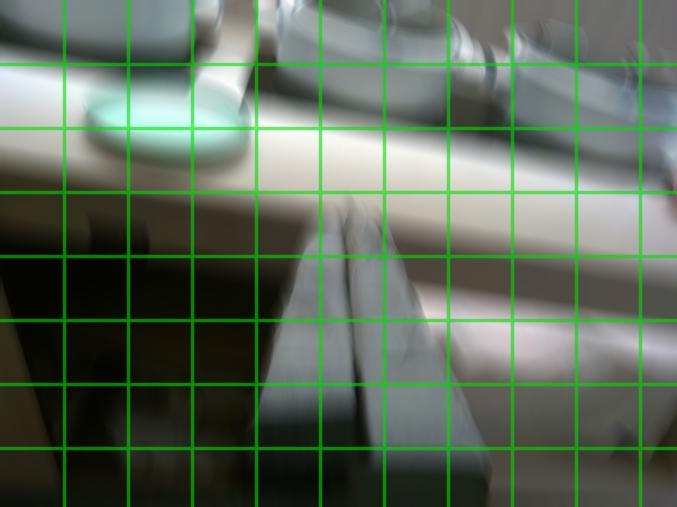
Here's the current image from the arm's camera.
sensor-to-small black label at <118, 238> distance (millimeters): 523
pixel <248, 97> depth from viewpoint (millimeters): 710
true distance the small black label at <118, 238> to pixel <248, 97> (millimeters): 318
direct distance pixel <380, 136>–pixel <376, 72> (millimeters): 96
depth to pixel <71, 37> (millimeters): 665
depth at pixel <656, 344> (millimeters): 934
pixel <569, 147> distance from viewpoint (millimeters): 819
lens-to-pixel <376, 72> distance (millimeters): 701
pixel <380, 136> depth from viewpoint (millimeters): 727
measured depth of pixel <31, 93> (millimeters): 562
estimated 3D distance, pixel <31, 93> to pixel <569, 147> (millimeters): 836
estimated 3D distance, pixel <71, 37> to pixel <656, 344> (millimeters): 1180
